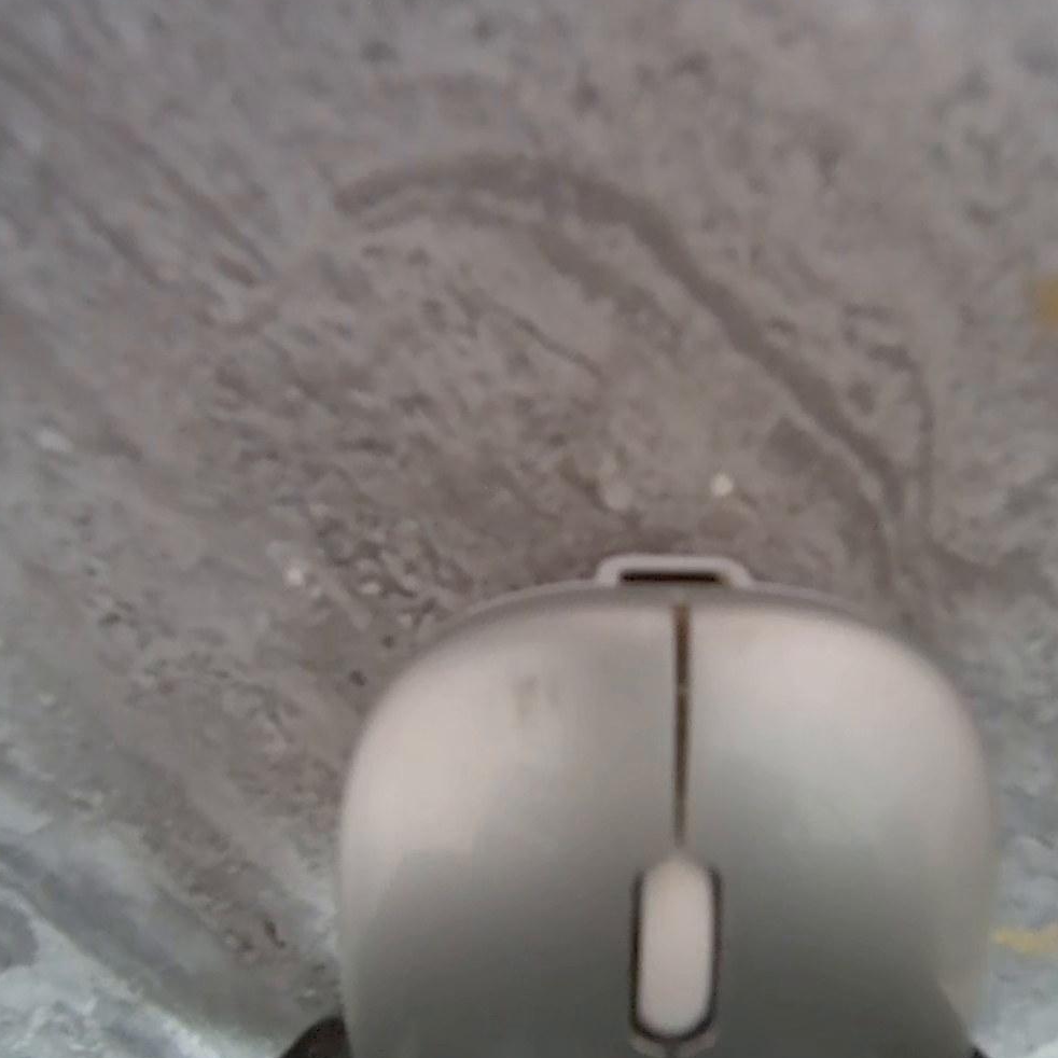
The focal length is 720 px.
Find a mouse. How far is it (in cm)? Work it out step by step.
Pixel: (669, 834)
Edges: (338, 908), (989, 908)
Size in pixels = 989 - 338 = 651 px
Physical size ≈ 5.2 cm
Depth = focal length · physical size / size in pixels = 720 · 5.2 / 651 = 5.8 cm
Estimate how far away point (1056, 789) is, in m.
0.076
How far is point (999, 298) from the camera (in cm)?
5.4
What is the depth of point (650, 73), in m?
0.047
